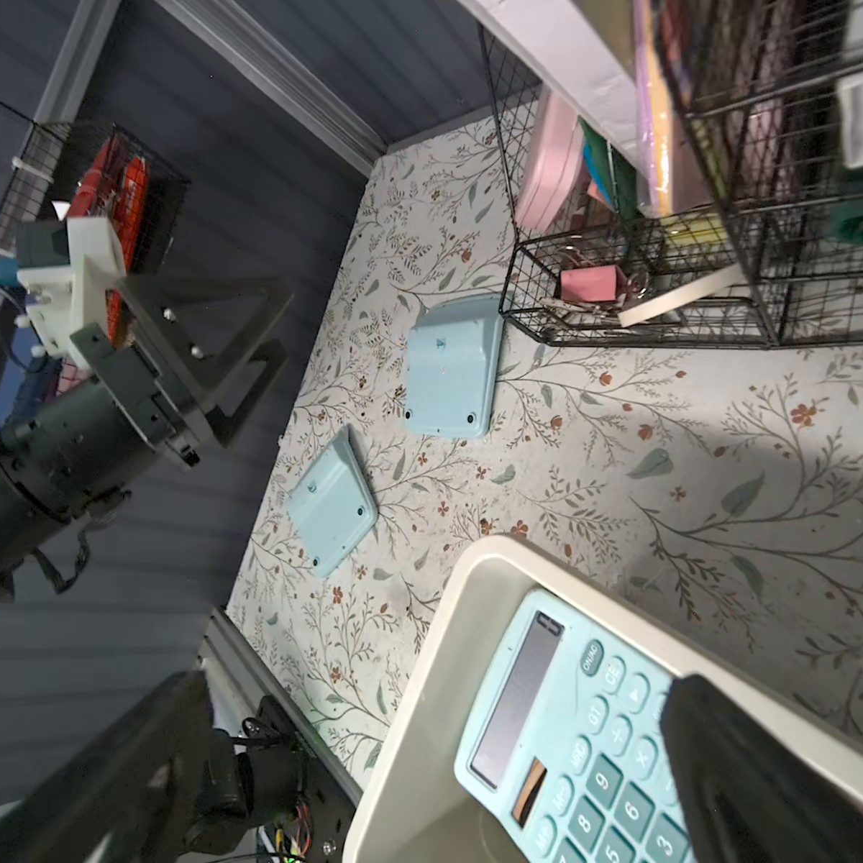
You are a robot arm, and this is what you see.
Relative to the jaws, the side-to-side position of the calculator @ (x=559, y=753) is 2.4 in right.
Along where the gripper points, the separation between its tips and the calculator @ (x=559, y=753) is 3.5 in.
The vertical component of the calculator @ (x=559, y=753)'s offset from the gripper axis, in the wrist image, is 6.4 in down.
